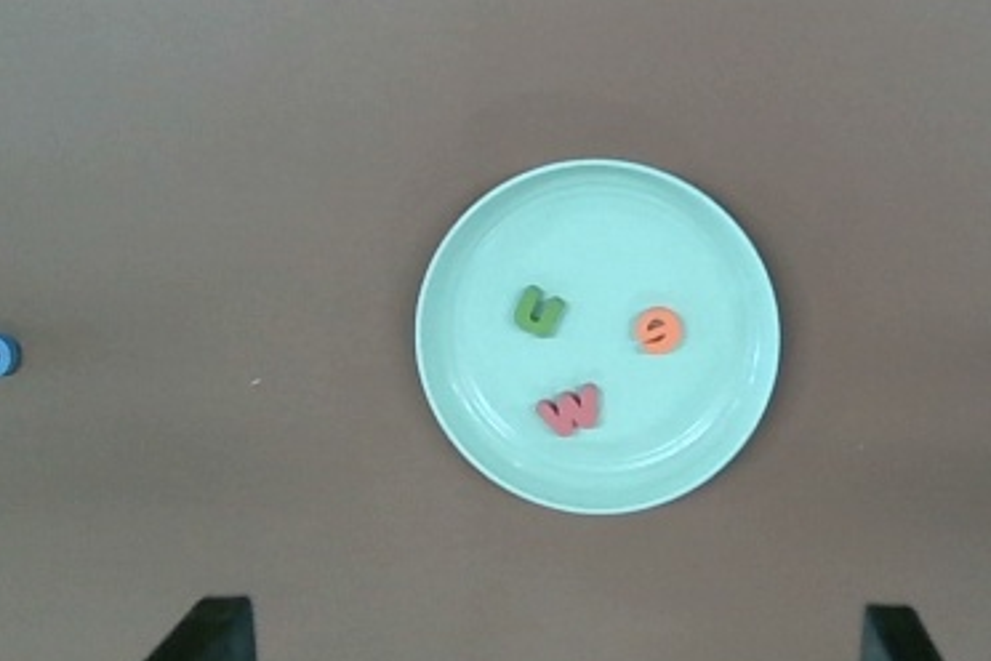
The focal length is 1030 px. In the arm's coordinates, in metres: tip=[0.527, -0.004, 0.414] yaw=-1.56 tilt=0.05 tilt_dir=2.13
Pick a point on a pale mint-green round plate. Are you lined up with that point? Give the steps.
Pale mint-green round plate: at (614, 235)
Spot straight below the gripper: (641, 254)
Offset right in the picture ~ -0.014 m
Offset up in the picture ~ 0.011 m
Picture right, in the arm's axes = (cos(yaw), sin(yaw)) = (cos(-1.56), sin(-1.56)) = (0.011, -1.000)
Picture up, in the arm's axes = (-sin(yaw), cos(yaw)) = (1.000, 0.011)
Move = offset right * picture right + offset up * picture up = -0.014 * (0.011, -1.000) + 0.011 * (1.000, 0.011) = (0.011, 0.014) m
Target = tip + move = (0.527, -0.004) + (0.011, 0.014) = (0.538, 0.010) m
Length of the move = sqrt(0.011**2 + 0.014**2) = 0.018 m
Lined up (within 0.02 m)? 0.018 < 0.02, so yes
